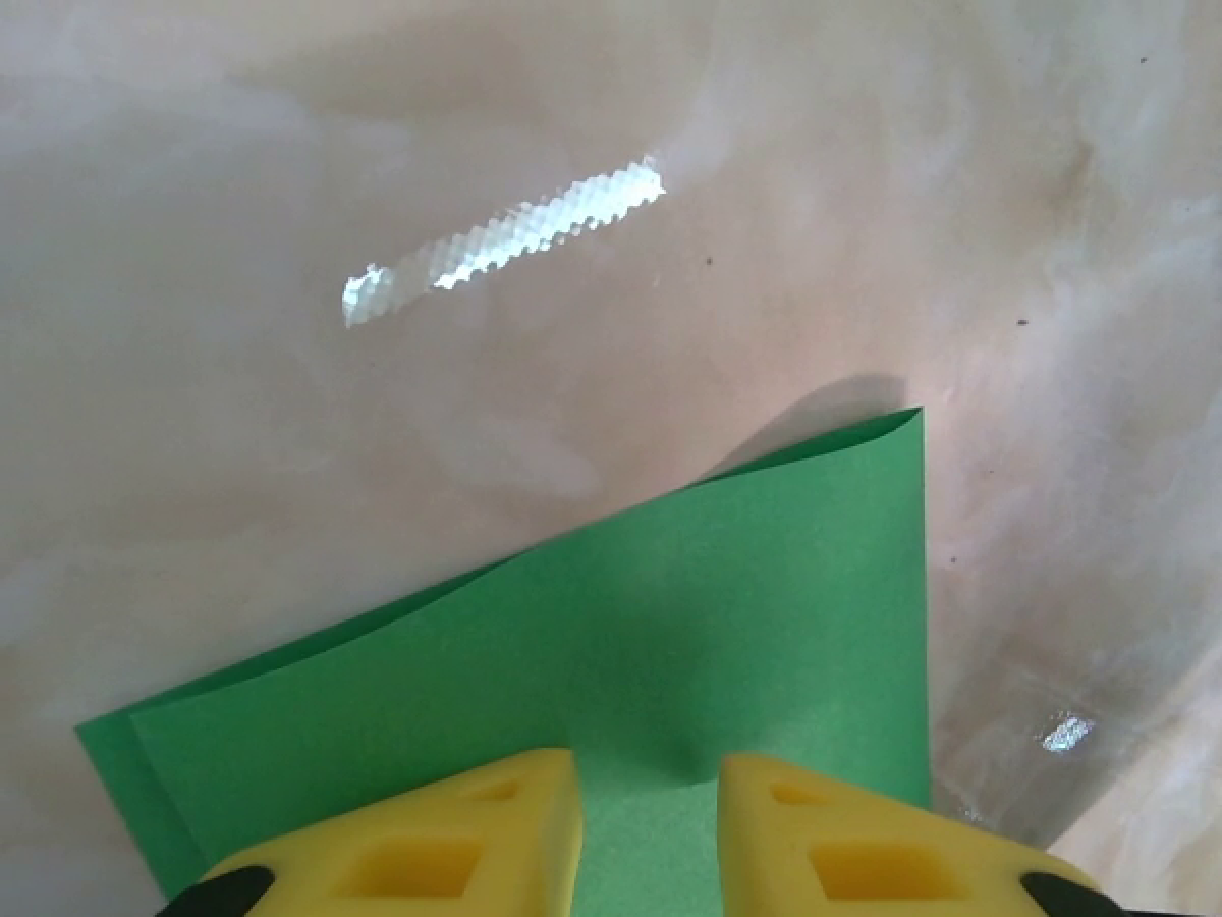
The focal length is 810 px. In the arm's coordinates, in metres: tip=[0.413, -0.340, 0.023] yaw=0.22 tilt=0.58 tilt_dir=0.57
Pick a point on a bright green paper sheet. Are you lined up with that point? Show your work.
Bright green paper sheet: pixel (744, 612)
Where the gripper would land: (625, 768)
Offset right in the image ≈ 0.016 m
Offset up in the image ≈ 0.018 m
Image right, in the arm's axes = (cos(yaw), sin(yaw)) = (cos(0.22), sin(0.22)) = (0.976, 0.218)
Image up, in the arm's axes = (-sin(yaw), cos(yaw)) = (-0.218, 0.976)
Move = offset right × image right + offset up × image up = 0.016 × (0.976, 0.218) + 0.018 × (-0.218, 0.976) = (0.012, 0.021) m
New position = tip + move = (0.413, -0.340) + (0.012, 0.021) = (0.425, -0.319) m
Distance to move = √(0.012² + 0.021²) = 0.024 m
Lined up (within 0.02 m)? 0.024 ≥ 0.02, so no
